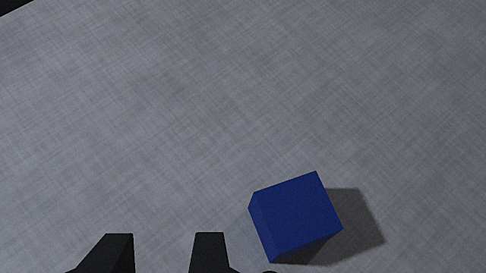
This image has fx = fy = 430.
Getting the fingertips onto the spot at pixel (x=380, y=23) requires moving 12 cm to the right, 8 cm up and 18 cm forward.
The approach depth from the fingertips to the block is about 7 cm.
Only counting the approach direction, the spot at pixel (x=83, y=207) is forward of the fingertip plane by 9 cm.
